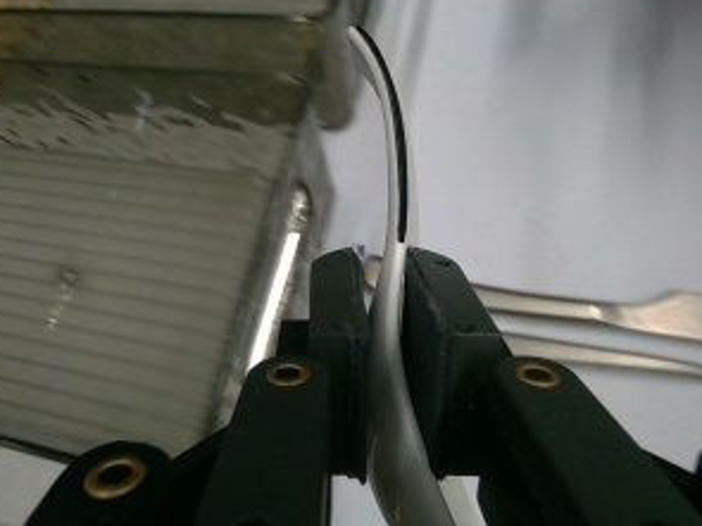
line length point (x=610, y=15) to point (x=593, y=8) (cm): 1
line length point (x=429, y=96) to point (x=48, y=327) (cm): 23
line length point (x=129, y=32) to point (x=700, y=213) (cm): 28
